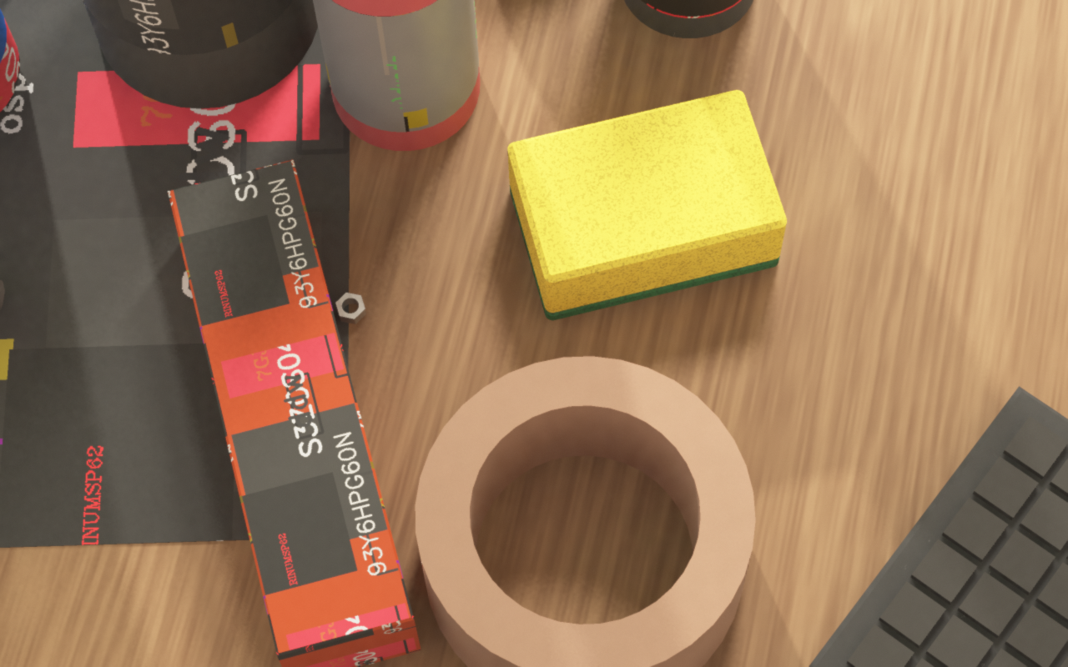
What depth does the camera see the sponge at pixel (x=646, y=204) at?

790 mm

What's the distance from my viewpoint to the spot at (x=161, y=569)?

776 mm

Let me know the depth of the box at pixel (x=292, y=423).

755 mm

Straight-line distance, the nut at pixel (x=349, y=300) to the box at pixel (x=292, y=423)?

73 mm

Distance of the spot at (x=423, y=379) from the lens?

803 mm

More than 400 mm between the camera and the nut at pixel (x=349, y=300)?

yes

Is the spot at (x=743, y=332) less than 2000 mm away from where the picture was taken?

yes

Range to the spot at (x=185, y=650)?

764 mm

